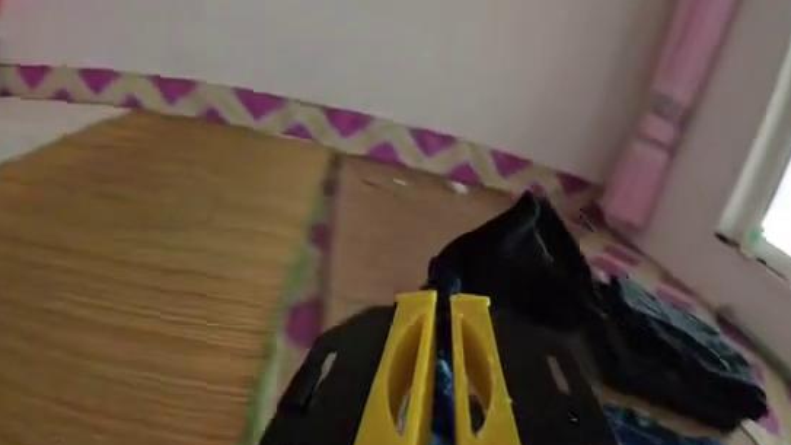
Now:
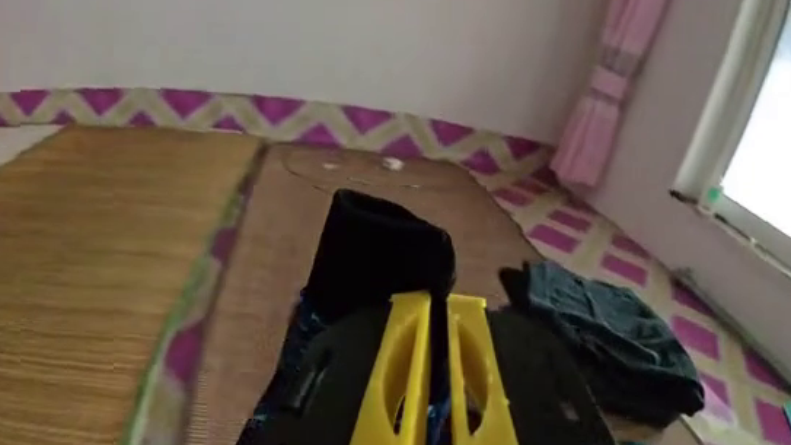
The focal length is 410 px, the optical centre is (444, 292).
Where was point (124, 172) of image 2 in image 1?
[204, 158]
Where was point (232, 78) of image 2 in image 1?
[306, 86]
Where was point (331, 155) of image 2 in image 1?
[399, 172]
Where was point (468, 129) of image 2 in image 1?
[525, 162]
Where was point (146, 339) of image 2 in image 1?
[258, 305]
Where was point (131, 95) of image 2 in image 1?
[204, 89]
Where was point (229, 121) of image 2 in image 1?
[300, 129]
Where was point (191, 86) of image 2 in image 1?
[265, 90]
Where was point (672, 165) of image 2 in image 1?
[717, 209]
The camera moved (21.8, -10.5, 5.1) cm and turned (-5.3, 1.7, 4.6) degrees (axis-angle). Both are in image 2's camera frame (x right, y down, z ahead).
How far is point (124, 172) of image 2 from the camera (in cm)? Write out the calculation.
Same point in image 1: (204, 158)
Lens distortion: too large to triangulate
Depth by eye ≈ 126.2 cm
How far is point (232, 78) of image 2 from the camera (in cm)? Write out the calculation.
Same point in image 1: (306, 86)
Lens distortion: too large to triangulate
Depth by eye ≈ 181.6 cm
